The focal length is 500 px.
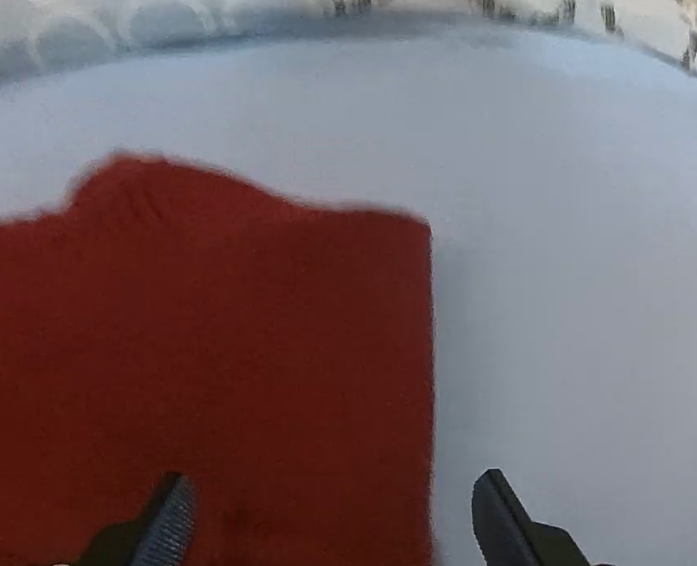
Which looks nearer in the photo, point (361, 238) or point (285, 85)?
point (361, 238)

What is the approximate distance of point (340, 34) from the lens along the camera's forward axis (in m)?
0.447

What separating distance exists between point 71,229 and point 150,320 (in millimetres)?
80

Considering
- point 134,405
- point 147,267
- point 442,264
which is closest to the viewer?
point 134,405

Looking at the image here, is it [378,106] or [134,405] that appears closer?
[134,405]

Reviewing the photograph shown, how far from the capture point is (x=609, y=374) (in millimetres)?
183

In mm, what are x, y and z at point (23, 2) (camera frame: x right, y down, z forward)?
(-319, -302, 373)

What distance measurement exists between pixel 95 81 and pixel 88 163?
6.49 inches

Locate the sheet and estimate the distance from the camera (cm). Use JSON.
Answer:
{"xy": [652, 320], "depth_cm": 20.7}

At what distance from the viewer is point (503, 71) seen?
15.98 inches

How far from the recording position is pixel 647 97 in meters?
0.418

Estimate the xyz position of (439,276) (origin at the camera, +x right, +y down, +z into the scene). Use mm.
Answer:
(39, -3, 215)

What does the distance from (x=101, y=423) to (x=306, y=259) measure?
0.095 metres

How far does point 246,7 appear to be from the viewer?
42.0 cm

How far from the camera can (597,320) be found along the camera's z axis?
0.667 ft

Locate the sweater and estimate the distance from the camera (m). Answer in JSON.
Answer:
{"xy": [100, 353], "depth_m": 0.156}

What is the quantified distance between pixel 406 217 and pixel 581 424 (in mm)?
109

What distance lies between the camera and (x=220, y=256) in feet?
0.633

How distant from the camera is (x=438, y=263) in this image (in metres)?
0.221
